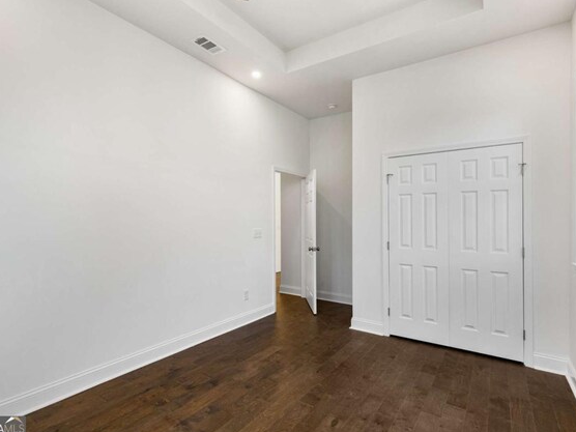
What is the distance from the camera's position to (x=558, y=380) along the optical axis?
2.60 m

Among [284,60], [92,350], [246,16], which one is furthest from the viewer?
[284,60]

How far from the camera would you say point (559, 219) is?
275 centimetres

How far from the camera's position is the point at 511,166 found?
2.95m

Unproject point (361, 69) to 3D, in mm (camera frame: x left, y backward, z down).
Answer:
(-864, -3671, -1728)

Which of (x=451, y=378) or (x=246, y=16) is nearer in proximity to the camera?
(x=451, y=378)

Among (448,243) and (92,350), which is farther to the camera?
(448,243)

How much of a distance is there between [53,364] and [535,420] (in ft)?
11.4

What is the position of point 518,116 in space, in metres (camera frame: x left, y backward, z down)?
(-2.20, -2.94, -0.95)

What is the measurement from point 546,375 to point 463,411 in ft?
3.68

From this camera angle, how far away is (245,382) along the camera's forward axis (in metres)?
2.63

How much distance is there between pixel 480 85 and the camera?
3.12 meters

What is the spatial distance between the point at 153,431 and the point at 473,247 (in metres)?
3.17

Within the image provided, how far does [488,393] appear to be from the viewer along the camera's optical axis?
2.43 metres

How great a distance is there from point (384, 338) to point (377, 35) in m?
3.27

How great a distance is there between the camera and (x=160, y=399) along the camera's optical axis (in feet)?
7.87

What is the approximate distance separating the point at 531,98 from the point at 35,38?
4161 mm

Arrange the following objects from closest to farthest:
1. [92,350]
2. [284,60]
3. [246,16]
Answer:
[92,350] → [246,16] → [284,60]

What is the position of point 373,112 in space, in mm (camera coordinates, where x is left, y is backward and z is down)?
(-1039, -3769, -1260)

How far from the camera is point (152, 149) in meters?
3.06

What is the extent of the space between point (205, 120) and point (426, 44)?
2472 millimetres

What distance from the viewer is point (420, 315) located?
3.42 m

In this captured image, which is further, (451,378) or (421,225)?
(421,225)
